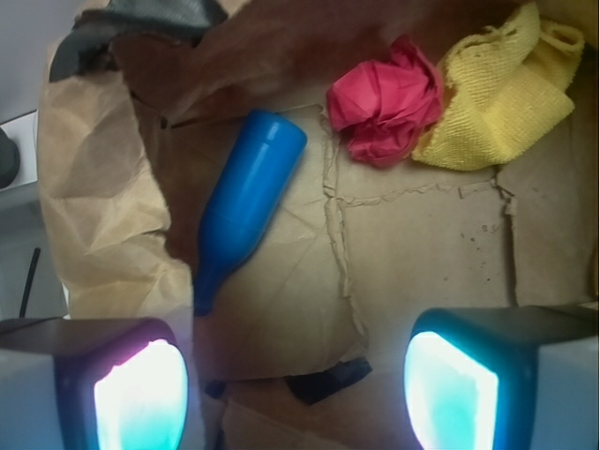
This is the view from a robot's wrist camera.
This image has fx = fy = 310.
**Question:** What's the depth to pixel (413,243), in inches? Just the number.
**Answer:** 7.2

**Question:** how far away is pixel (51,32) from the camera in this shot
Give it in inches. Just the number.
**Answer:** 7.8

**Question:** Estimate the distance from the camera to pixel (515,214). Give it in inches. Just the number.
**Answer:** 6.9

**Question:** How far does the camera sit from pixel (87,190), in inches? Just the number.
**Answer:** 2.7

**Question:** Can you estimate how far pixel (87,190) is from pixel (51,32), in inches? Just the number.
**Answer:** 8.7

**Question:** Estimate the distance from the camera to pixel (264,374). Give it in inches. Just the number.
**Answer:** 7.0

**Question:** Please report the distance between the lens and pixel (62,208). Give it in inches. Just the number.
**Answer:** 2.7

